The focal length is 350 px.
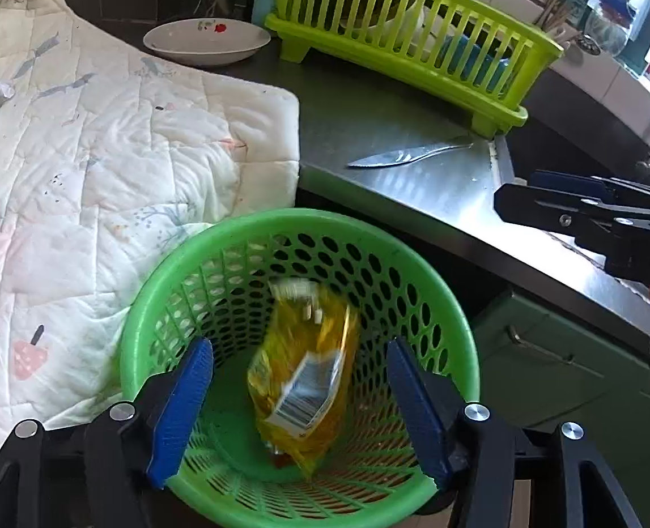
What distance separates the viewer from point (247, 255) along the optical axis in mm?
318

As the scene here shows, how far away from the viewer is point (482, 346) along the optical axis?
16.43 inches

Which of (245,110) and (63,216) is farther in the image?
(245,110)

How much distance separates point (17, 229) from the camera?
0.185 meters

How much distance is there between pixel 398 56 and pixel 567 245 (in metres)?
0.319

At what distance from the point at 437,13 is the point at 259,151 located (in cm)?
28.9

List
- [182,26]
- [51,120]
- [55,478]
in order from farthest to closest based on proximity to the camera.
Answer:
[182,26] > [51,120] > [55,478]

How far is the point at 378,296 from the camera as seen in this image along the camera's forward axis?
35.7 cm

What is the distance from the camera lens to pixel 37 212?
198 millimetres

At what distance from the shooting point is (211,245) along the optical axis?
10.91 inches

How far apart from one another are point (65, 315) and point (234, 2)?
0.657 metres

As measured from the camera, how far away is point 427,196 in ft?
1.063

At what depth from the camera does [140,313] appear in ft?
0.720

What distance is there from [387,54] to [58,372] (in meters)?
0.476

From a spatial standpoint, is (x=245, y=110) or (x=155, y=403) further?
(x=245, y=110)

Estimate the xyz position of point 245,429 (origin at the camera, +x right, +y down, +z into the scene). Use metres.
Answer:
(-0.097, 0.209, 0.397)

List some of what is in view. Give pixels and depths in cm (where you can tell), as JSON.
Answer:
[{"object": "quilted cloth", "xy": [98, 158], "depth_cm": 24.1}, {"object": "white bowl", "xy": [207, 41], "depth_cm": 44.0}, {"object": "knife", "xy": [410, 153], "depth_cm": 36.2}, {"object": "yellow wrapper", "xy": [306, 369]}, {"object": "green basket", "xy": [234, 249], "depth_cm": 30.3}, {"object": "lime dish rack", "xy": [410, 36], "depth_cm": 36.7}]

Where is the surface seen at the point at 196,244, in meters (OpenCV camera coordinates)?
(-0.102, -0.015, 0.266)
